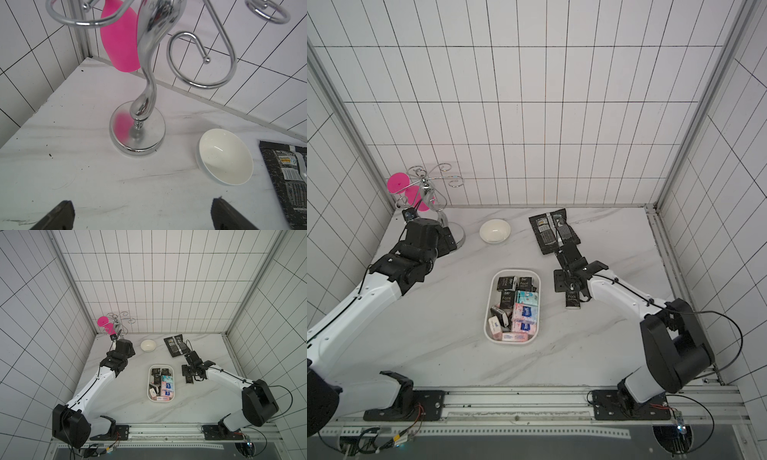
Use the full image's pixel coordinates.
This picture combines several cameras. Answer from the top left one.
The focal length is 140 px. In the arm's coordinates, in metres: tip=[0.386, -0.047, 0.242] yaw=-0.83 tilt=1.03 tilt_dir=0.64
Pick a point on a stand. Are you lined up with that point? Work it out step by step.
Stand: at (137, 137)
Spot straight below the gripper: (121, 214)
Error right in the image: about 0.029 m
Error up in the image: about 0.155 m
Image right, in the arm's axes = (cos(yaw), sin(yaw)) = (cos(-0.83), sin(-0.83)) = (0.675, -0.738)
Image up, in the arm's axes = (-sin(yaw), cos(yaw)) = (0.738, 0.675)
Move = error right * image right + error up * image up = 0.029 * (0.675, -0.738) + 0.155 * (0.738, 0.675) = (0.134, 0.083) m
Goal = tip + move = (0.386, -0.047) + (0.134, 0.083) = (0.520, 0.036) m
Length of the move = sqrt(0.134^2 + 0.083^2) = 0.158 m
Lined up (within 0.02 m)? 0.158 >= 0.02, so no
